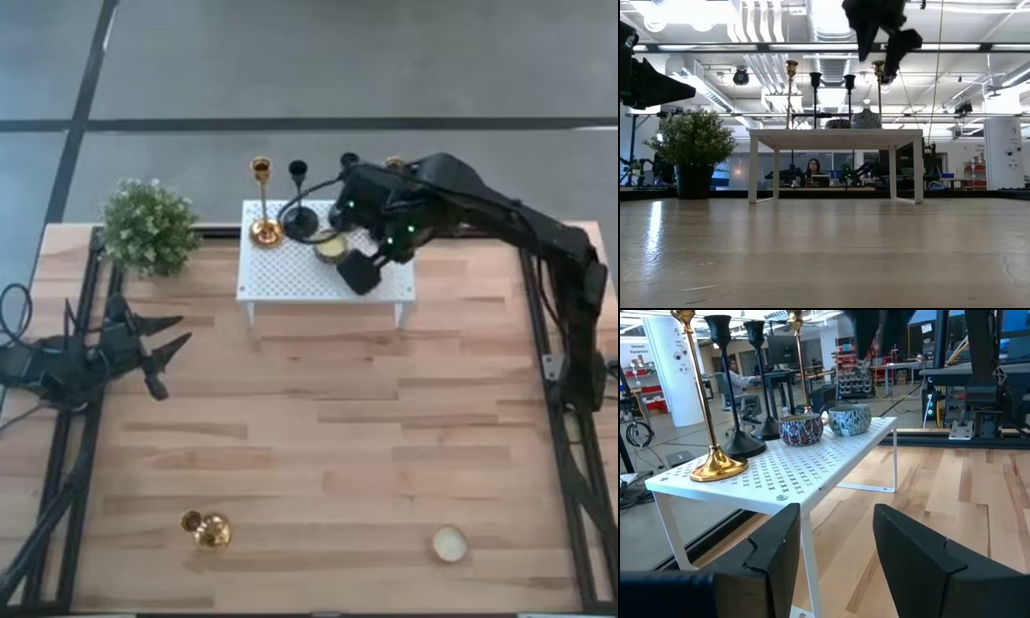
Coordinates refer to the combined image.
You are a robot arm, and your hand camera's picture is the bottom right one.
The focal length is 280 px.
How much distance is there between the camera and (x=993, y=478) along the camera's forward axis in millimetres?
467

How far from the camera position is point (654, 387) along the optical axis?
3.828m

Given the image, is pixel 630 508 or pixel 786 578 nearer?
pixel 786 578

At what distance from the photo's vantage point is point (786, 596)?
78 mm

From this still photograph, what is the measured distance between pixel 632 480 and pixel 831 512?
9.457 ft

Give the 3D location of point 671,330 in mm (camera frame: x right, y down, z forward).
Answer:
(-1985, -1728, 3469)

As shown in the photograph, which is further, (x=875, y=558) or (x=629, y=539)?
(x=629, y=539)

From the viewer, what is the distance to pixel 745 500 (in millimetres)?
254

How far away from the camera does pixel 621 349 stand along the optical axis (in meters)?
3.538

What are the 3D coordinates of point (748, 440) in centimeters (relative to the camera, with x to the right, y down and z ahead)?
(-10.9, -3.3, 38.9)

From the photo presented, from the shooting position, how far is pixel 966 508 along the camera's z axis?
405 mm

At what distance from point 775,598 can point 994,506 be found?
16.57 inches

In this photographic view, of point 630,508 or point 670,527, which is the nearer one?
point 670,527

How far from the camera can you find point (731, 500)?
0.869 feet

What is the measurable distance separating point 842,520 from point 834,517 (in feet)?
0.055

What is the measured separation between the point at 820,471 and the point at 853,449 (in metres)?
0.082

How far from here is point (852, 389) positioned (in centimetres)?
390.3

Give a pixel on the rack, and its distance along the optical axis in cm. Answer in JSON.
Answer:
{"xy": [768, 476], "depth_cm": 28.9}
